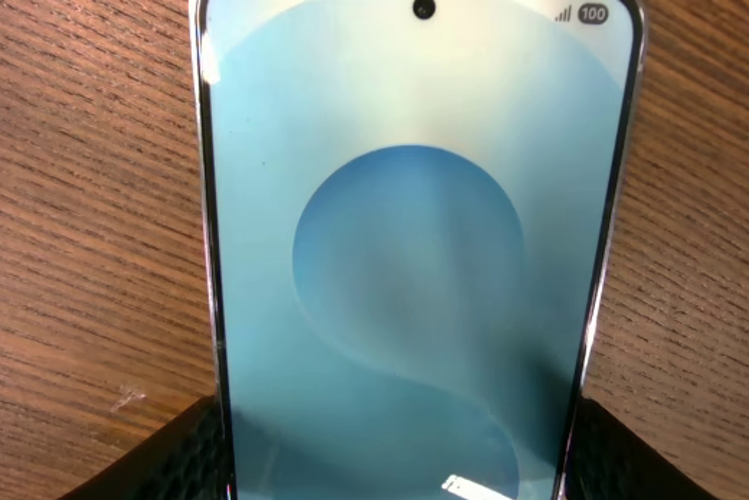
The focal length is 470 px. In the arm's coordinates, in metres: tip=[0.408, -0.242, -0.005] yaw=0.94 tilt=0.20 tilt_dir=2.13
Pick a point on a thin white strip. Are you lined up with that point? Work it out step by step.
Thin white strip: at (461, 487)
Spot straight below the gripper: (392, 426)
Gap right in the picture ≈ 0.014 m
Gap up in the picture ≈ -0.011 m
Picture right, in the arm's axes = (cos(yaw), sin(yaw)) = (cos(0.94), sin(0.94)) = (0.590, 0.808)
Picture up, in the arm's axes = (-sin(yaw), cos(yaw)) = (-0.808, 0.590)
Move = gap right * picture right + gap up * picture up = 0.014 * (0.590, 0.808) + (-0.011) * (-0.808, 0.590) = (0.017, 0.005) m
Target = tip + move = (0.408, -0.242) + (0.017, 0.005) = (0.425, -0.237) m
Length of the move = sqrt(0.017^2 + 0.005^2) = 0.018 m
Lined up (within 0.02 m)? 0.018 < 0.02, so yes
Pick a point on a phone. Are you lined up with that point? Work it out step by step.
Phone: at (414, 121)
Spot straight below the gripper: (392, 426)
Gap right in the picture ≈ 0.002 m
Gap up in the picture ≈ 0.060 m
Picture right, in the arm's axes = (cos(yaw), sin(yaw)) = (cos(0.94), sin(0.94)) = (0.590, 0.808)
Picture up, in the arm's axes = (-sin(yaw), cos(yaw)) = (-0.808, 0.590)
Move = gap right * picture right + gap up * picture up = 0.002 * (0.590, 0.808) + 0.060 * (-0.808, 0.590) = (-0.047, 0.037) m
Target = tip + move = (0.408, -0.242) + (-0.047, 0.037) = (0.361, -0.205) m
Length of the move = sqrt((-0.047)^2 + 0.037^2) = 0.060 m
Lined up (within 0.02 m)? 0.060 >= 0.02, so no
